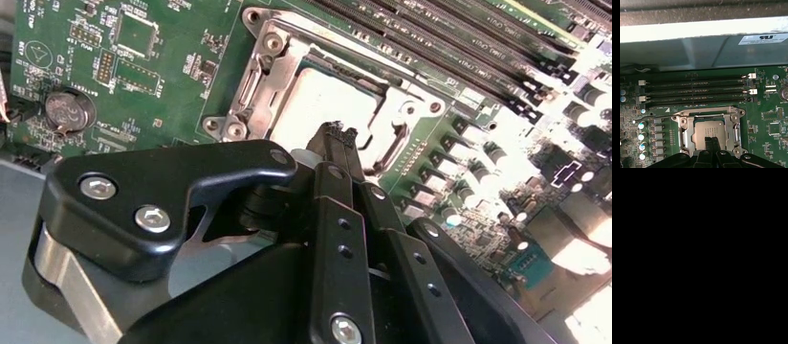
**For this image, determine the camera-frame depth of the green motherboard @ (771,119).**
It's about 7.7 inches away.

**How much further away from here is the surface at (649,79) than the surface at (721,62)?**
Close to 1.3 inches.

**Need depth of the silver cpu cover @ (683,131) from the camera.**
Somewhere near 7.4 inches.

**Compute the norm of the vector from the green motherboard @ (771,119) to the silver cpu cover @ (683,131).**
Close to 4.9 inches.

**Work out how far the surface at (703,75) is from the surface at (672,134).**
Around 3.7 inches.

